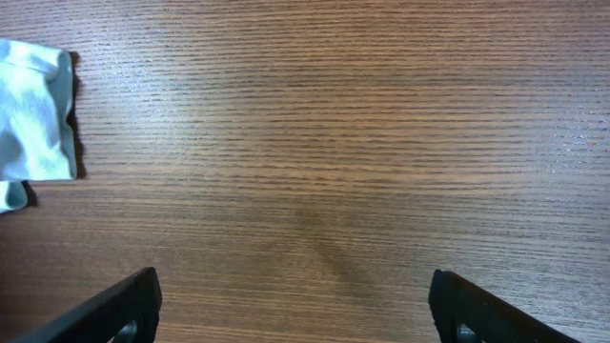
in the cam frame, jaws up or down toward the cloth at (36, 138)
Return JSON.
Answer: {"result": "up"}
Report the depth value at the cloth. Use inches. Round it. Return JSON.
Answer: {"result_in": 6}
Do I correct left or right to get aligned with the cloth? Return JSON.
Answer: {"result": "left"}
